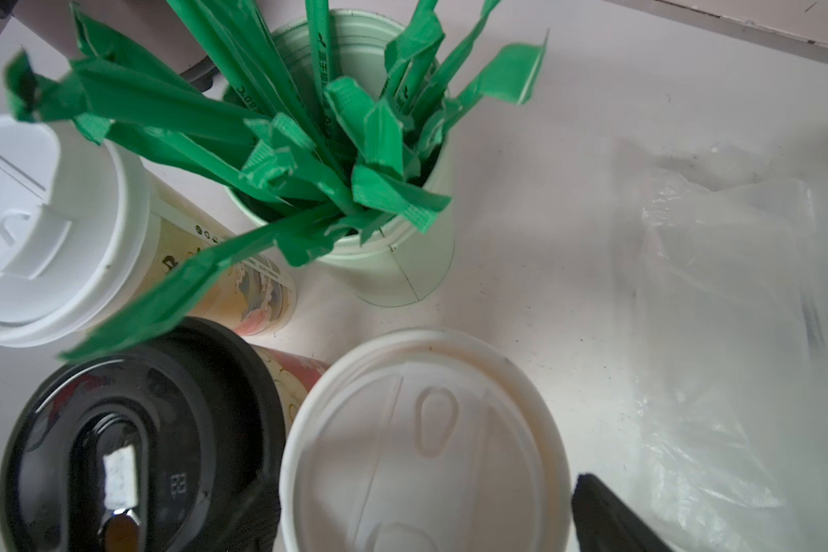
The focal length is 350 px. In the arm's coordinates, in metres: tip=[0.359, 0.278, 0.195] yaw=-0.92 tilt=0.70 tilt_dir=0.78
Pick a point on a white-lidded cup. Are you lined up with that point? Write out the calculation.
White-lidded cup: at (427, 475)
Going straight down, the gripper lands at: (428, 493)
Offset right in the picture ≈ 0.000 m
Offset up in the picture ≈ 0.005 m
Picture right, in the arm's axes = (cos(yaw), sin(yaw)) = (cos(-0.92), sin(-0.92)) = (0.606, -0.796)
Picture up, in the arm's axes = (-sin(yaw), cos(yaw)) = (0.796, 0.606)
Move = offset right × picture right + offset up × picture up = 0.000 × (0.606, -0.796) + 0.005 × (0.796, 0.606) = (0.004, 0.003) m
New position = tip + move = (0.359, 0.278) + (0.004, 0.003) = (0.363, 0.281) m
Distance to move = √(0.004² + 0.003²) = 0.005 m
Lined up (within 0.02 m)? 0.005 < 0.02, so yes
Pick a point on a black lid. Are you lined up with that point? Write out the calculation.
Black lid: at (145, 447)
Going straight down, the gripper lands at: (428, 493)
Offset right in the picture ≈ -0.085 m
Offset up in the picture ≈ 0.009 m
Picture right, in the arm's axes = (cos(yaw), sin(yaw)) = (cos(-0.92), sin(-0.92)) = (0.606, -0.796)
Picture up, in the arm's axes = (-sin(yaw), cos(yaw)) = (0.796, 0.606)
Move = offset right × picture right + offset up × picture up = -0.085 × (0.606, -0.796) + 0.009 × (0.796, 0.606) = (-0.044, 0.073) m
New position = tip + move = (0.359, 0.278) + (-0.044, 0.073) = (0.315, 0.351) m
Distance to move = √((-0.044)² + 0.073²) = 0.085 m
Lined up (within 0.02 m)? 0.085 ≥ 0.02, so no
